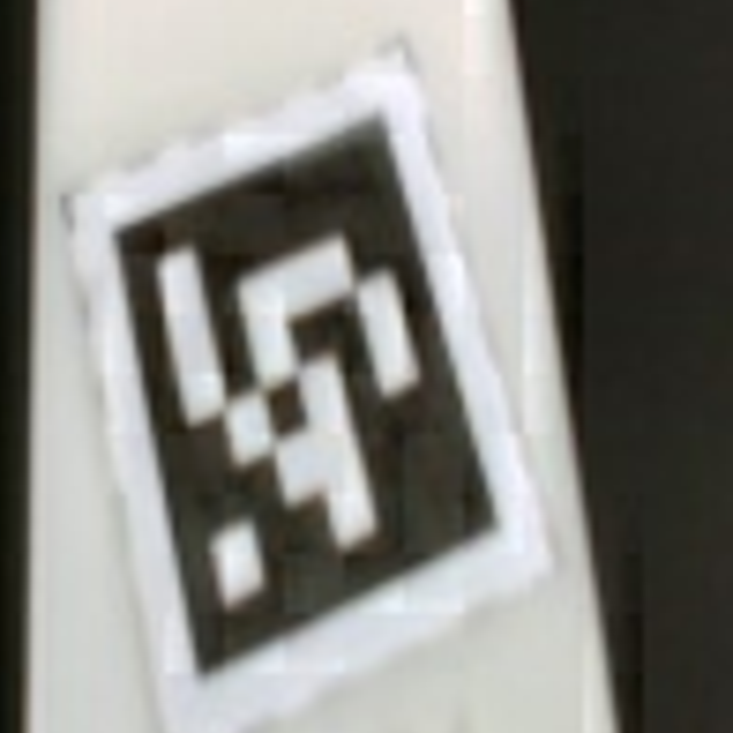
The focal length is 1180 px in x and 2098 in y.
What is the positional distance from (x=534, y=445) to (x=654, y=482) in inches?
1.99

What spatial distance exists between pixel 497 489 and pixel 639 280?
0.202 feet

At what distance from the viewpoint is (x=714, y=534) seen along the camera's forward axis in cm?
12.4

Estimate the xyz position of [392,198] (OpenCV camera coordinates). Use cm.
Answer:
(0.2, -0.7, 8.2)

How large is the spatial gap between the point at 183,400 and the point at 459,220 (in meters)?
0.021

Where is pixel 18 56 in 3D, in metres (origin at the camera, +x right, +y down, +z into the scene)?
(-0.038, -0.019, 0.127)

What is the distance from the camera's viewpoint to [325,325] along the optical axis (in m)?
0.078

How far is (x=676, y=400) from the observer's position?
129mm

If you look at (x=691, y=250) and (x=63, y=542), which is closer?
(x=63, y=542)

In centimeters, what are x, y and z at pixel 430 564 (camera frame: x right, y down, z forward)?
(0.4, 0.7, 7.4)

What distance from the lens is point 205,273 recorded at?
7.8 centimetres

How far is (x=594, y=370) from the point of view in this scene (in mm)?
128

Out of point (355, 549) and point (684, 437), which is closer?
point (355, 549)

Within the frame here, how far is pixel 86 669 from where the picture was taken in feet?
0.223

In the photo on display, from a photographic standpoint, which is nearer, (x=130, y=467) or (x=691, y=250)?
(x=130, y=467)

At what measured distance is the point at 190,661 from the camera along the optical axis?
69 millimetres

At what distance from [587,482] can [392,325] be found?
49 mm

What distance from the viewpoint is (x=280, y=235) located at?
0.080 m

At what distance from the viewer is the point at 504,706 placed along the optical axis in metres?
0.071
